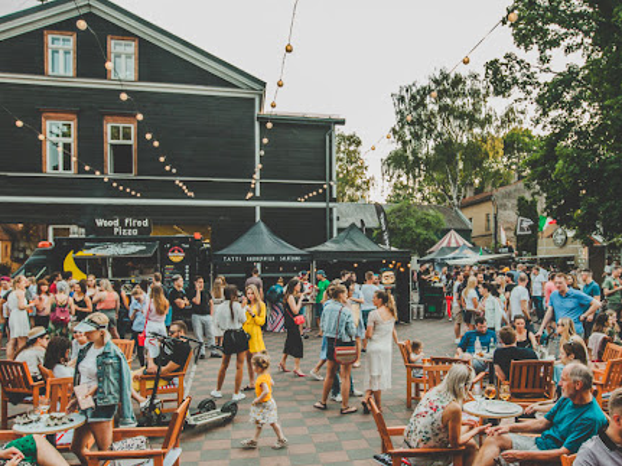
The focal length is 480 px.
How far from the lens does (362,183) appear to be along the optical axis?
144ft

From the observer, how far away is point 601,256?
2689 cm

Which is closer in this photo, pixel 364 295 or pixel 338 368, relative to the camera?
pixel 338 368

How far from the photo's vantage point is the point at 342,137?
41.6 m

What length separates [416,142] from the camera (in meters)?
32.9

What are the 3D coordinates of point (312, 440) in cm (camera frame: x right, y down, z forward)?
(2, 239, 541)

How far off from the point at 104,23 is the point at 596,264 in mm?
27332

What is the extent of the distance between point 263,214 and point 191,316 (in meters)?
7.04

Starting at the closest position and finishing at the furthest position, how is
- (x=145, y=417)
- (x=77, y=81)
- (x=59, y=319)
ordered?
(x=145, y=417), (x=59, y=319), (x=77, y=81)

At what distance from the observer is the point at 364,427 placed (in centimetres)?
580

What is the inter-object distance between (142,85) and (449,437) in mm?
16734

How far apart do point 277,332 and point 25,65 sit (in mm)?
12400

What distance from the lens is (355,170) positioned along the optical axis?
42.2m

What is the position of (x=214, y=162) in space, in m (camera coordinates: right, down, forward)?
(-3.48, -2.56, 17.81)

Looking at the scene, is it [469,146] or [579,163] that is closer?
[579,163]

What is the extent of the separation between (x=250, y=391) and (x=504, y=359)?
13.0ft

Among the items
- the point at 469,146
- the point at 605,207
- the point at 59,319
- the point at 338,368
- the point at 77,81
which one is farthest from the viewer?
the point at 469,146

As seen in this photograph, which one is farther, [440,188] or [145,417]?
[440,188]

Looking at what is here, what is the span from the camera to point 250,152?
1804 centimetres

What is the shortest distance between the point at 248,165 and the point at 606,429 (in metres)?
16.3

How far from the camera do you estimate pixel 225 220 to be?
701 inches

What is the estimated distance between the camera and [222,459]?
500 centimetres

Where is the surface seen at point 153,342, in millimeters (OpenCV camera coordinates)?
(-2481, 1751, 7728)
